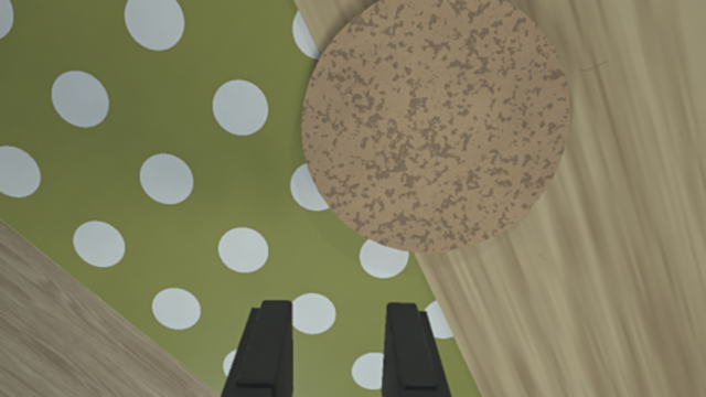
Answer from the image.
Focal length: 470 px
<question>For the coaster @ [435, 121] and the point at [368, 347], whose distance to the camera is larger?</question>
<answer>point at [368, 347]</answer>
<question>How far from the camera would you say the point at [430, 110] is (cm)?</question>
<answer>17</answer>
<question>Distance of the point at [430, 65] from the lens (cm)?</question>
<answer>17</answer>
